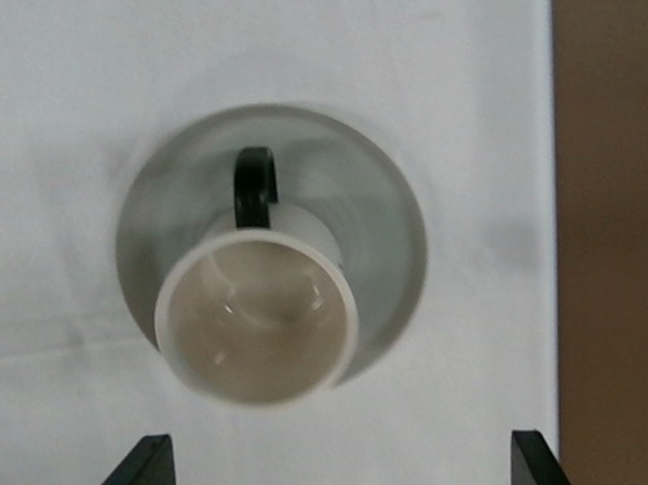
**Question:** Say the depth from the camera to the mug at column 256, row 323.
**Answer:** Close to 354 mm.

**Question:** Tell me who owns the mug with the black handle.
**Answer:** I can't tell from the photo who owns the mug.

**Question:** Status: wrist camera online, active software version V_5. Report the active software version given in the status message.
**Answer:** V_5

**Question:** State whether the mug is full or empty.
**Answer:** The mug is empty.

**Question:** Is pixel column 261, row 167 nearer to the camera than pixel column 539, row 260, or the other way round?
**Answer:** Pixel column 261, row 167 is closer to the camera.

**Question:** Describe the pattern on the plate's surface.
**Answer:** Plain, with no printed pattern

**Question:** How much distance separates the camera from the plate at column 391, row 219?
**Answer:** Roughly 342 mm from the viewpoint.

